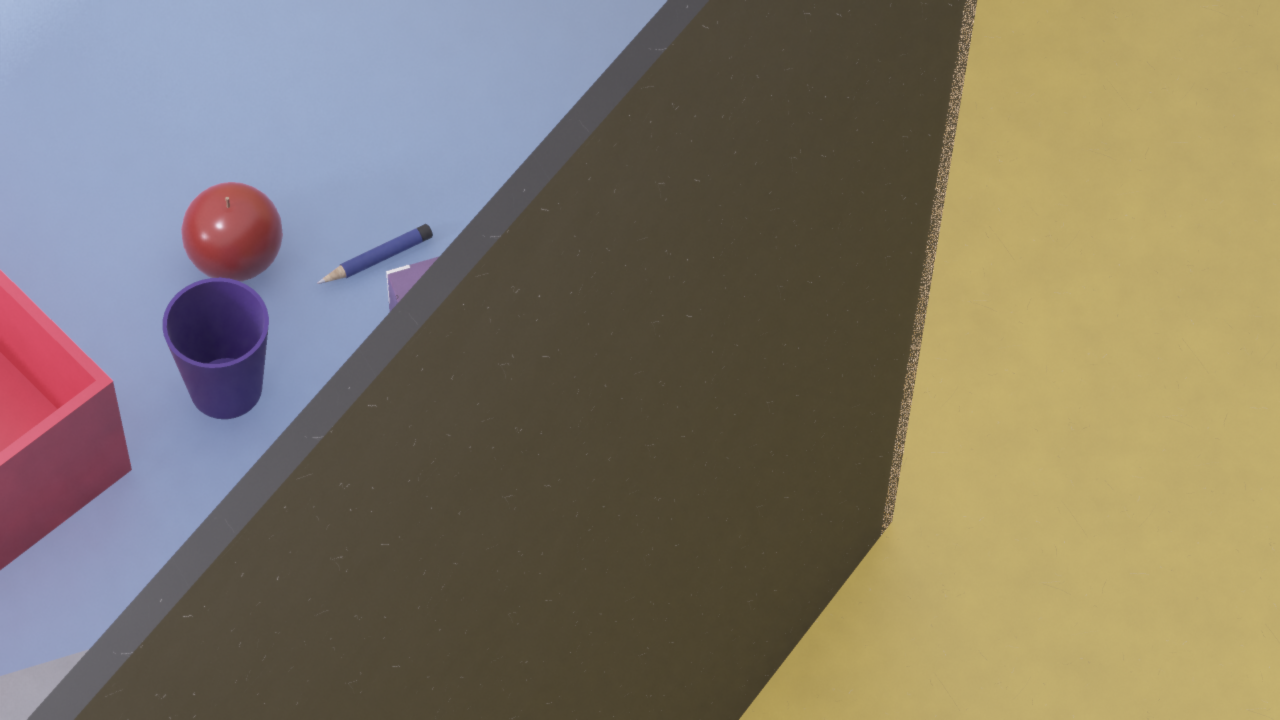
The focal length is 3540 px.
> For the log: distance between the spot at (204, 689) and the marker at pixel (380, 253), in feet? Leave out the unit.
2.0
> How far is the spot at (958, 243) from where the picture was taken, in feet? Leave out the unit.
11.3
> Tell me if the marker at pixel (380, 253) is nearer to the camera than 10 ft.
Yep.
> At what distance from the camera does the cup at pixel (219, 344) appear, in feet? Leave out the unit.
8.2
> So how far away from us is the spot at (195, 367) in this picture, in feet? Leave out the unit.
7.9
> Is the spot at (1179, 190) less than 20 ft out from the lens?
Yep.
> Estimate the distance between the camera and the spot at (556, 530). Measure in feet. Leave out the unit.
7.9
